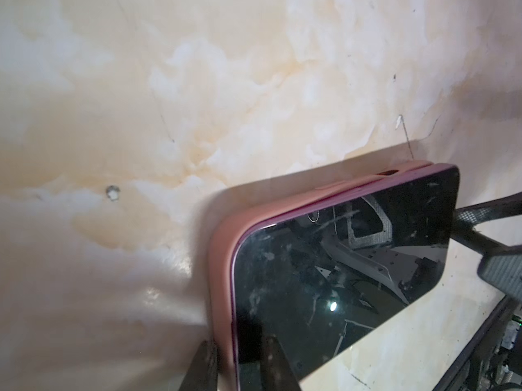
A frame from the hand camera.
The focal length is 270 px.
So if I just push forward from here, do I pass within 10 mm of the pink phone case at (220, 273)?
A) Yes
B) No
B
